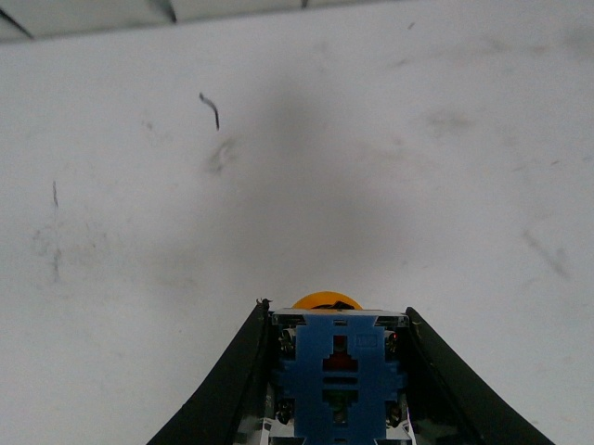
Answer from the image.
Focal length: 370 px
Give me the range from the camera to the point at <244, 274>. A rough figure will do. approx. 24 centimeters
dist the point at <157, 306> to the point at <115, 139>? A rough figure will do. approx. 13 centimeters
Please tell me the depth of the point at <157, 306> as seen from the camera. A rough figure will do. approx. 24 centimeters
